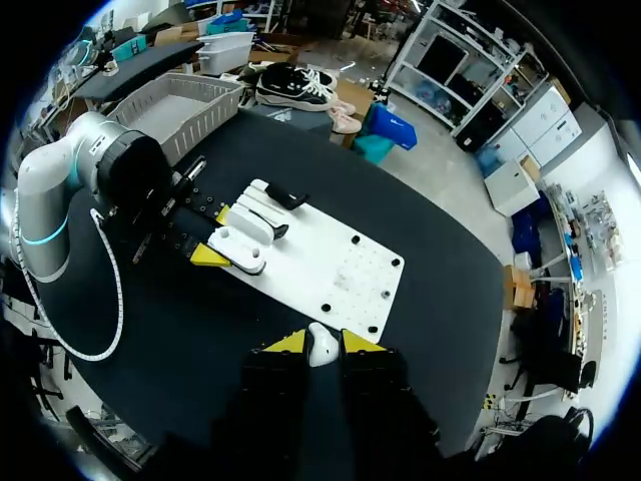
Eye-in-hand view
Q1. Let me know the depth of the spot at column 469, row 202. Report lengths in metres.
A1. approximately 1.784 m

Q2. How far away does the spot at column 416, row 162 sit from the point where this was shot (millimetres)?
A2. approximately 1723 mm

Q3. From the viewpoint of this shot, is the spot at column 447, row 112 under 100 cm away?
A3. no

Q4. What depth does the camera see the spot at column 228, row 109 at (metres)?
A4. approximately 0.362 m

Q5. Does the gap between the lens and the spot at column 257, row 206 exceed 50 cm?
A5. no

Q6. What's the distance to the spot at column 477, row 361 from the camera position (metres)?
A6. approximately 0.340 m

